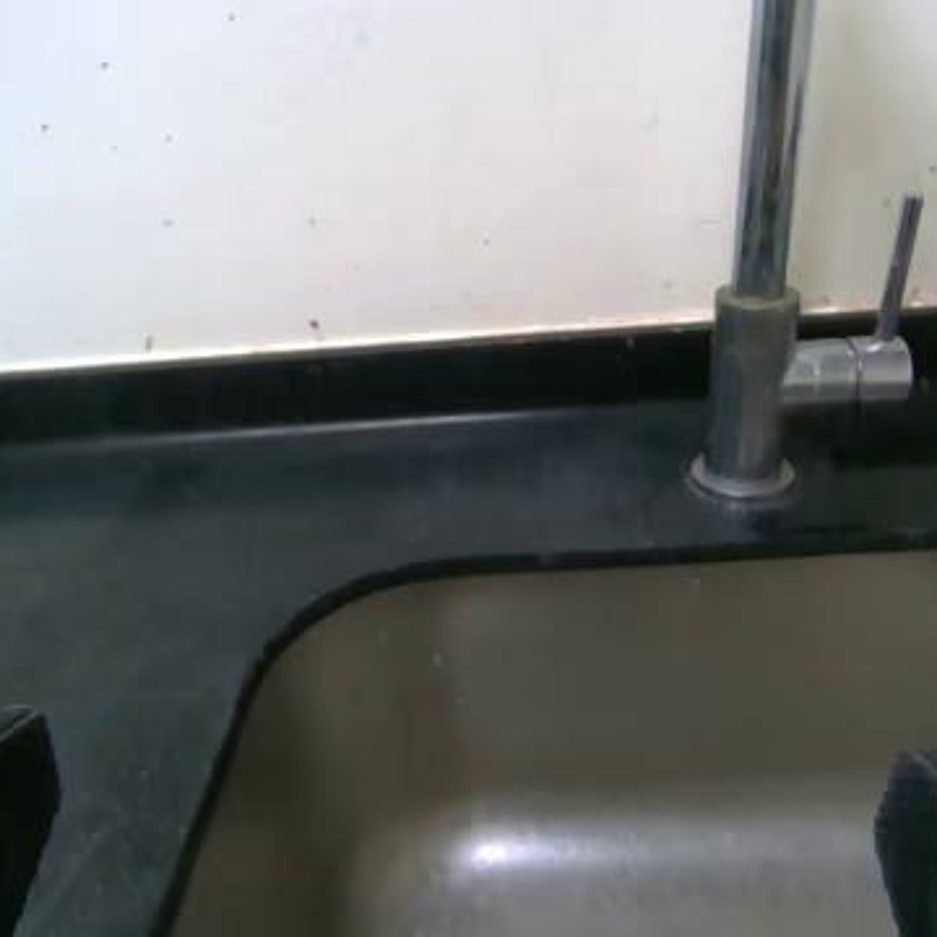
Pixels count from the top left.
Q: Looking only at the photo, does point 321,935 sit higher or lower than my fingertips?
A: Lower.
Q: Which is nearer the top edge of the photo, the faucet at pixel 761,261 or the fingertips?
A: The faucet at pixel 761,261.
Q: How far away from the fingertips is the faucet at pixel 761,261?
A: 33 cm.
